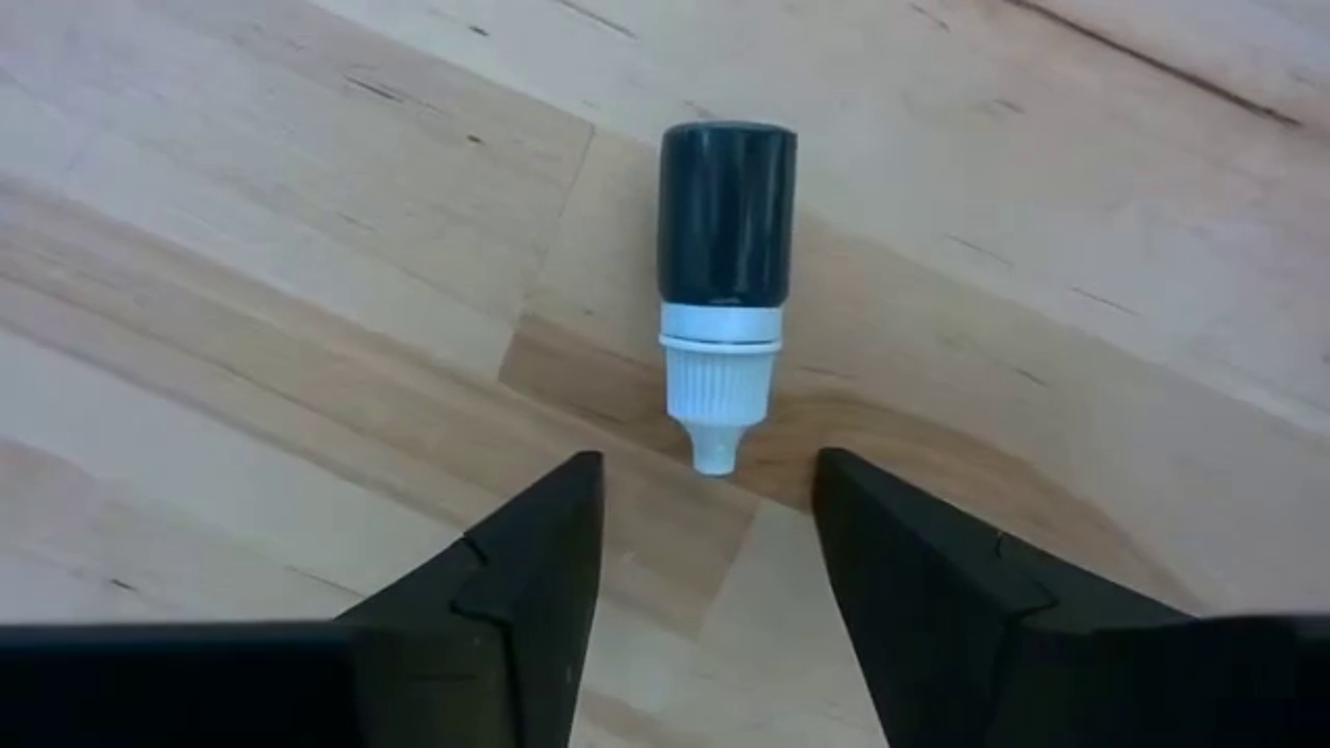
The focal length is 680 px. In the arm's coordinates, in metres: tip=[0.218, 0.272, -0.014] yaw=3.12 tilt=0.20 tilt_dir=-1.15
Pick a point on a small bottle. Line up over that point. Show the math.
Small bottle: pixel (728, 158)
Going straight down, the gripper lands at: (727, 484)
Error right in the picture ≈ 0.000 m
Error up in the picture ≈ 0.048 m
Picture right, in the arm's axes = (cos(yaw), sin(yaw)) = (cos(3.12), sin(3.12)) = (-1.000, 0.022)
Picture up, in the arm's axes = (-sin(yaw), cos(yaw)) = (-0.022, -1.000)
Move = error right × picture right + error up × picture up = 0.000 × (-1.000, 0.022) + 0.048 × (-0.022, -1.000) = (-0.001, -0.048) m
Target = tip + move = (0.218, 0.272) + (-0.001, -0.048) = (0.217, 0.224) m
Distance to move = √((-0.001)² + (-0.048)²) = 0.048 m
Lined up already (within 0.02 m)? 0.048 ≥ 0.02, so no
